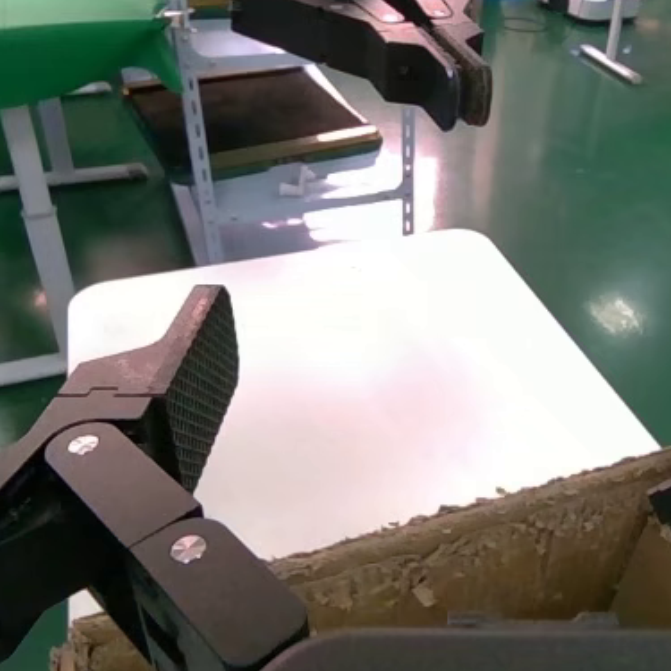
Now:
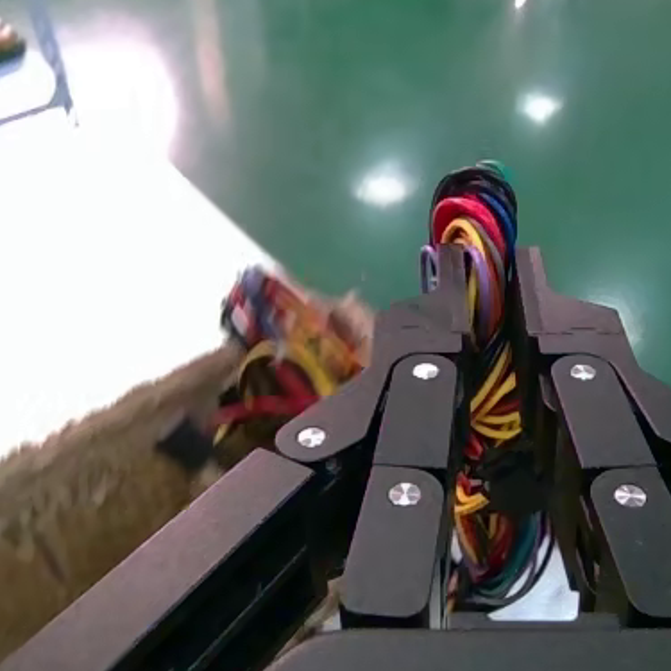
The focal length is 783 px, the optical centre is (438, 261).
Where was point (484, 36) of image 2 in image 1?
out of view
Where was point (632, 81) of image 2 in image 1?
out of view
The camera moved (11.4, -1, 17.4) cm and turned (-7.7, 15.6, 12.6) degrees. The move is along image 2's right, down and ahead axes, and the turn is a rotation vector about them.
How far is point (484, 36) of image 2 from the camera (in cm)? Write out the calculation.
Match in image 1: out of view, so can't triangulate
Depth by eye ≈ 265.7 cm
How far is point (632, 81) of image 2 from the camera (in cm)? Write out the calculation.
Match in image 1: out of view, so can't triangulate
Depth by eye ≈ 245.3 cm
